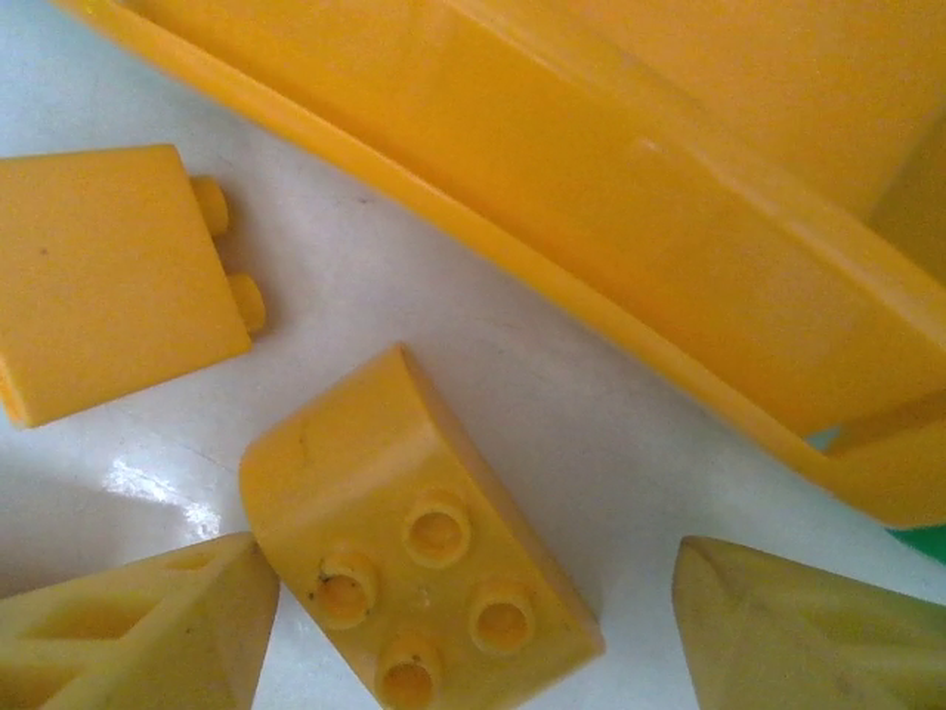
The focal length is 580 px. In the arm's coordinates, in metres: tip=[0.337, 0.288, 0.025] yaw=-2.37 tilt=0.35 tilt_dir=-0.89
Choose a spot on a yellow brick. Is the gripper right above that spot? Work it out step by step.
Yellow brick: at (382, 518)
Going straight down, the gripper lands at: (478, 562)
Gap right in the picture ~ -0.014 m
Gap up in the picture ~ 0.011 m
Picture right, in the arm's axes = (cos(yaw), sin(yaw)) = (cos(-2.37), sin(-2.37)) = (-0.717, -0.697)
Picture up, in the arm's axes = (-sin(yaw), cos(yaw)) = (0.697, -0.717)
Move = gap right * picture right + gap up * picture up = -0.014 * (-0.717, -0.697) + 0.011 * (0.697, -0.717) = (0.018, 0.002) m
New position = tip + move = (0.337, 0.288) + (0.018, 0.002) = (0.355, 0.290) m
Length of the move = sqrt(0.018**2 + 0.002**2) = 0.018 m
Lined up (within 0.02 m)? 0.018 < 0.02, so yes
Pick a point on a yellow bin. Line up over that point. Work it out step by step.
Yellow bin: at (711, 176)
Going straight down, the gripper lands at: (478, 562)
Gap right in the picture ~ 0.018 m
Gap up in the picture ~ 0.053 m
Picture right, in the arm's axes = (cos(yaw), sin(yaw)) = (cos(-2.37), sin(-2.37)) = (-0.717, -0.697)
Picture up, in the arm's axes = (-sin(yaw), cos(yaw)) = (0.697, -0.717)
Move = gap right * picture right + gap up * picture up = 0.018 * (-0.717, -0.697) + 0.053 * (0.697, -0.717) = (0.024, -0.051) m
New position = tip + move = (0.337, 0.288) + (0.024, -0.051) = (0.361, 0.237) m
Length of the move = sqrt(0.024**2 + (-0.051)**2) = 0.056 m
Lined up before the move (within 0.02 m)? 0.056 >= 0.02, so no
